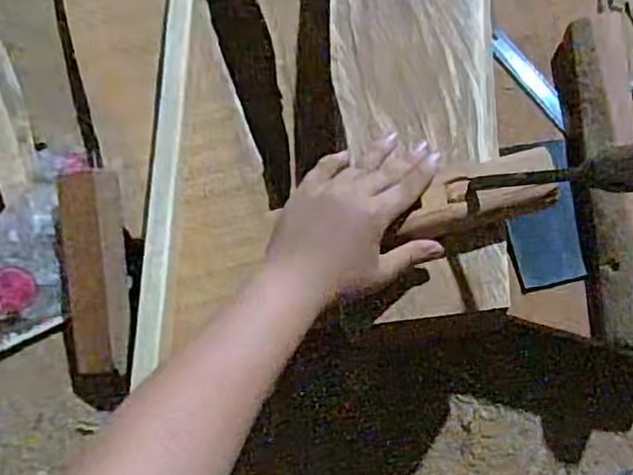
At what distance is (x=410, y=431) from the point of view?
0.612m

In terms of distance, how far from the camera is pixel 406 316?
0.489 m

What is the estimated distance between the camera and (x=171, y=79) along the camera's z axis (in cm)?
66.7

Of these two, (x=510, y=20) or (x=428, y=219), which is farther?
(x=510, y=20)

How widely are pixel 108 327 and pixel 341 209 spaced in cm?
29.9

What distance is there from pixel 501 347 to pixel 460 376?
50mm

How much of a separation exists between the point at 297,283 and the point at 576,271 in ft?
0.873

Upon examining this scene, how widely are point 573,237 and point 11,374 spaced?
0.541 m

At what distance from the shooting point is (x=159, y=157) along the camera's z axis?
0.651 metres

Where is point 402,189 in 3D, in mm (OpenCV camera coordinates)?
(63, -33, 460)

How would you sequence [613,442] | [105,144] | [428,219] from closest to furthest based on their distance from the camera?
[428,219], [613,442], [105,144]

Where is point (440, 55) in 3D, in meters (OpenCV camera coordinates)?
(0.104, -0.145, 0.535)

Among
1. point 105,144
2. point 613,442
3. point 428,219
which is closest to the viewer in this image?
point 428,219

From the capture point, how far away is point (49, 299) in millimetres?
686

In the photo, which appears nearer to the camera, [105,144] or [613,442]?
[613,442]

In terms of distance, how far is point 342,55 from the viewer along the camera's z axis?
1.790 ft

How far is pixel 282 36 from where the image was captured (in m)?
0.633

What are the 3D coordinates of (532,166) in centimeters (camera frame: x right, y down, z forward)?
(16.4, -5.4, 47.6)

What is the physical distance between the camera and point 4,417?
67.8 cm

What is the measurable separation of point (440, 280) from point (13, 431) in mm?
440

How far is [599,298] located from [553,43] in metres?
0.241

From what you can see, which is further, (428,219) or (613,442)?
(613,442)

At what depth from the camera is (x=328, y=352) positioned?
2.065ft
